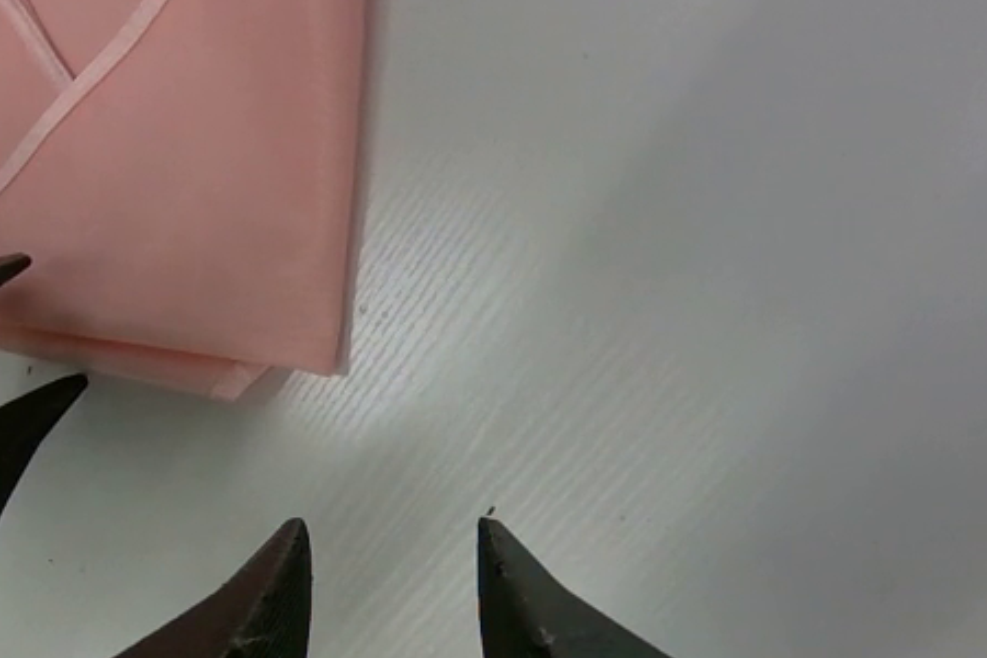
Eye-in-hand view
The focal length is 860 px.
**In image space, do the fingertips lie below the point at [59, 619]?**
No.

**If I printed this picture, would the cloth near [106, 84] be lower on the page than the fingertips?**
No.

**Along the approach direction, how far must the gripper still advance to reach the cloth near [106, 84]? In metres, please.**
0.219 metres ahead.

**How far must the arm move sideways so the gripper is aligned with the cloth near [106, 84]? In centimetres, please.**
Estimate: 10.6 centimetres to the left.

